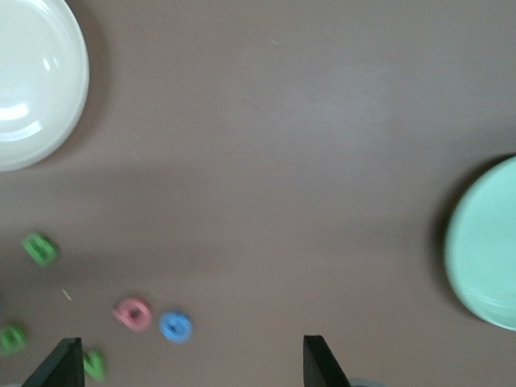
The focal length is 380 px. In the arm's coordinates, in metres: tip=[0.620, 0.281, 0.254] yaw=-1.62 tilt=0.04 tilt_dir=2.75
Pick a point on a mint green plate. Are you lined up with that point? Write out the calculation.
Mint green plate: pixel (493, 245)
Spot straight below the gripper: (209, 226)
Error right in the image ≈ 0.314 m
Error up in the image ≈ -0.025 m
Image right, in the arm's axes = (cos(yaw), sin(yaw)) = (cos(-1.62), sin(-1.62)) = (-0.049, -0.999)
Image up, in the arm's axes = (-sin(yaw), cos(yaw)) = (0.999, -0.049)
Move = error right · image right + error up · image up = 0.314 · (-0.049, -0.999) + (-0.025) · (0.999, -0.049) = (-0.040, -0.312) m
Target = tip + move = (0.620, 0.281) + (-0.040, -0.312) = (0.580, -0.031) m
Length of the move = √((-0.040)² + (-0.312)²) = 0.315 m
Lined up (within 0.02 m)? 0.315 ≥ 0.02, so no
